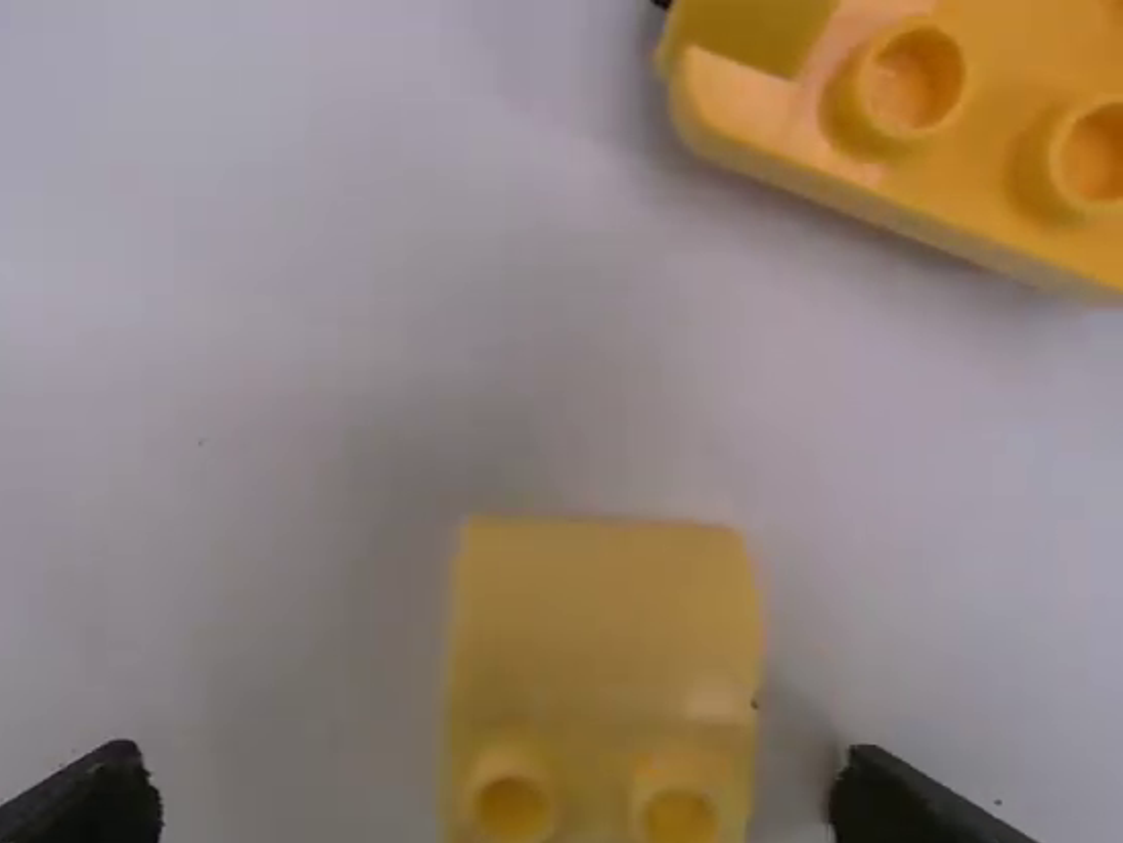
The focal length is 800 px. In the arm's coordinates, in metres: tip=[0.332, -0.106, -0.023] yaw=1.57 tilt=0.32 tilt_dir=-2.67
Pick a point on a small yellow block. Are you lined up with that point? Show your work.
Small yellow block: pixel (602, 637)
Going straight down, the gripper lands at: (490, 788)
Offset right in the image ≈ 0.013 m
Offset up in the image ≈ 0.024 m
Image right, in the arm's axes = (cos(yaw), sin(yaw)) = (cos(1.57), sin(1.57)) = (0.001, 1.000)
Image up, in the arm's axes = (-sin(yaw), cos(yaw)) = (-1.000, 0.001)
Move = offset right * image right + offset up * image up = 0.013 * (0.001, 1.000) + 0.024 * (-1.000, 0.001) = (-0.024, 0.013) m
Goal = tip + move = (0.332, -0.106) + (-0.024, 0.013) = (0.308, -0.093) m
Distance to move = sqrt((-0.024)^2 + 0.013^2) = 0.027 m
Lined up (within 0.02 m)? 0.027 >= 0.02, so no
